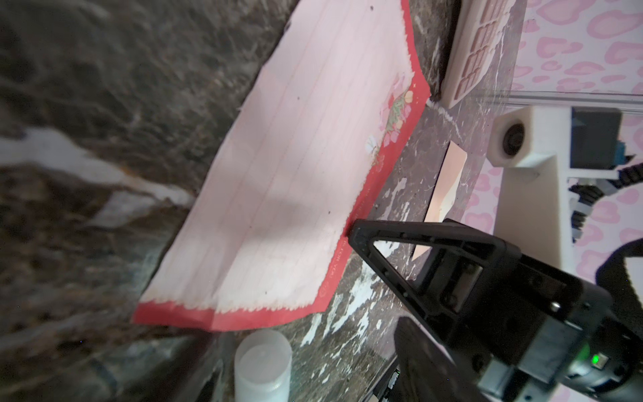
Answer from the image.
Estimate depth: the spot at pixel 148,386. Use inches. 3.1 inches.
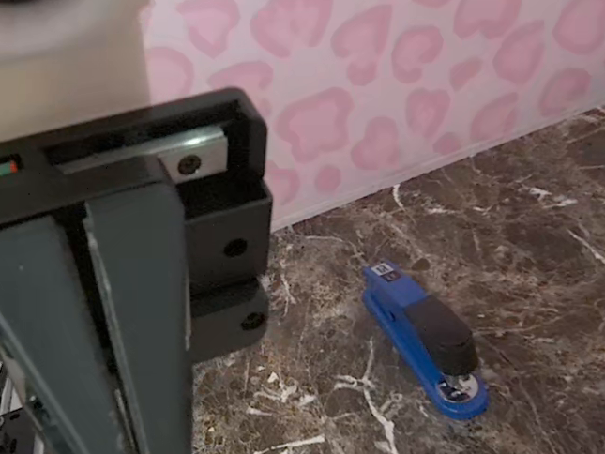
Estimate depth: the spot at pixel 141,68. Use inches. 5.5 inches.
